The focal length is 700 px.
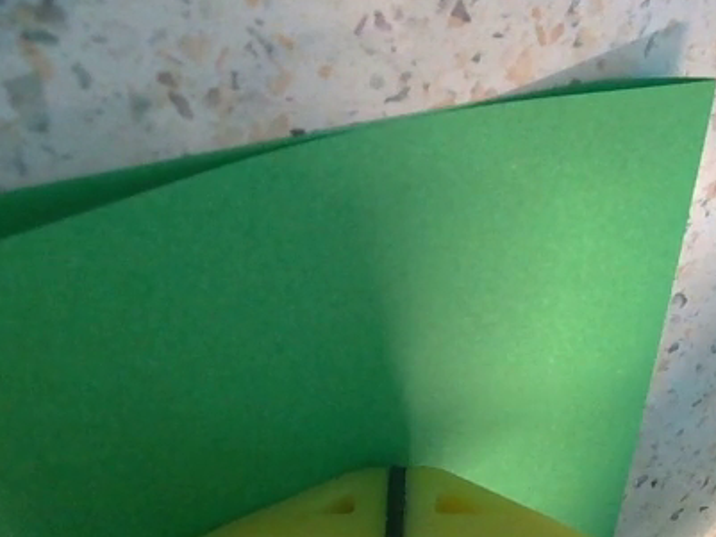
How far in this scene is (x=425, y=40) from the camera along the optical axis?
68mm

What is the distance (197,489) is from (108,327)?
0.02 m

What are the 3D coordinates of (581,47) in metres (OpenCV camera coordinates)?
(0.026, -0.026, 0.079)

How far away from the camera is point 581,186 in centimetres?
8.5

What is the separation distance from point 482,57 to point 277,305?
3.4 centimetres

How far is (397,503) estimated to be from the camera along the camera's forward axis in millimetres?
78

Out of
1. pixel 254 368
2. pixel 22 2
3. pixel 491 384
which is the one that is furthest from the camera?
pixel 491 384

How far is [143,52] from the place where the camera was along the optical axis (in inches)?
2.17

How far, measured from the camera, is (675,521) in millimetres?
154

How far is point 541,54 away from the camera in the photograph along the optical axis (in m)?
0.08

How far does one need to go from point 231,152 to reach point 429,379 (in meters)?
0.04

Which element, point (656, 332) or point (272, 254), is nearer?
point (272, 254)

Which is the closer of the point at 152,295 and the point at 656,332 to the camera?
the point at 152,295

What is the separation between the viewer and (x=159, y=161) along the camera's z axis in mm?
59

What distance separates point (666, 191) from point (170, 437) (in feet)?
0.23

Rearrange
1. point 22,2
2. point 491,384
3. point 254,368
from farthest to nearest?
point 491,384
point 254,368
point 22,2

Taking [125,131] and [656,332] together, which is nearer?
[125,131]

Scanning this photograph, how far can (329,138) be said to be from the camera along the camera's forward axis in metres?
0.07

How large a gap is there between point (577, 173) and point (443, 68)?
24 millimetres

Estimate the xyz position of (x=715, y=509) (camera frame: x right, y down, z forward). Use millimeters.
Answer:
(86, 58, 165)

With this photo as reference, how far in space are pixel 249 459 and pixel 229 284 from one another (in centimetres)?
2.2

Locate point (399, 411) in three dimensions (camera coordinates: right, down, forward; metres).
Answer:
(0.005, 0.018, 0.086)

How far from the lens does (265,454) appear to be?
0.255ft
